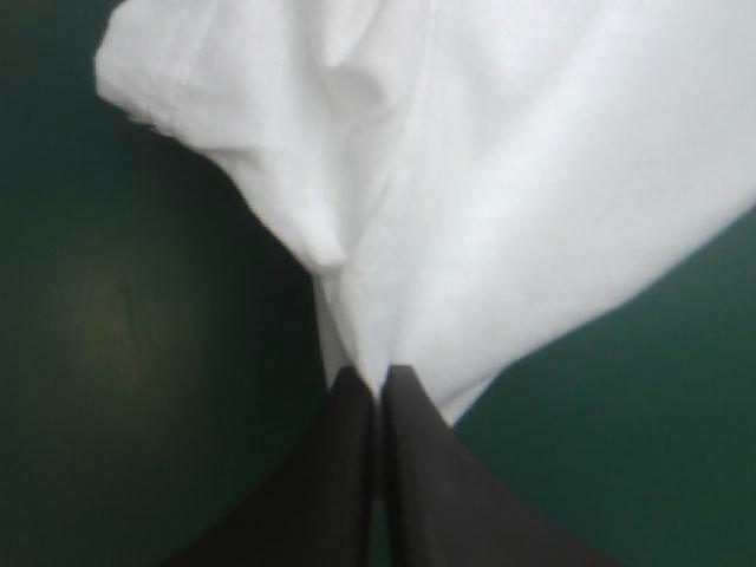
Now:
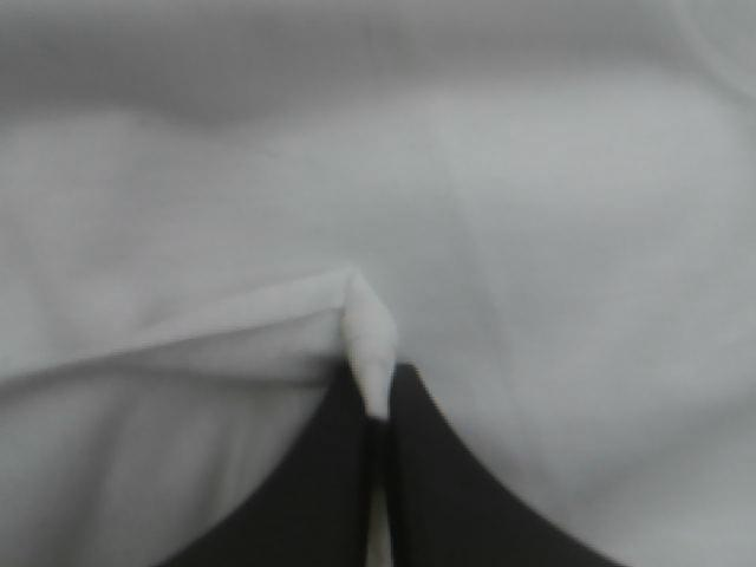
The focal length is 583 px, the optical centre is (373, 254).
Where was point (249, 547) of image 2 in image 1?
on the gripper
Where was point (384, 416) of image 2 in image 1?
on the gripper
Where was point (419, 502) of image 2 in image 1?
on the gripper
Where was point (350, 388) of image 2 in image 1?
on the gripper
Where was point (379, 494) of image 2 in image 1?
on the gripper
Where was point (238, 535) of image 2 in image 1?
on the gripper
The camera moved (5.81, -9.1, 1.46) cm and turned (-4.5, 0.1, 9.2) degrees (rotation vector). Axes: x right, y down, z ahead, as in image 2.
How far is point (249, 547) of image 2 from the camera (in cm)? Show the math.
In image 1: it moves with the camera, so can't triangulate
Estimated depth: about 6.2 cm
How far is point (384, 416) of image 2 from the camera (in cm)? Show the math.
In image 1: it moves with the camera, so can't triangulate
Estimated depth: about 10.1 cm
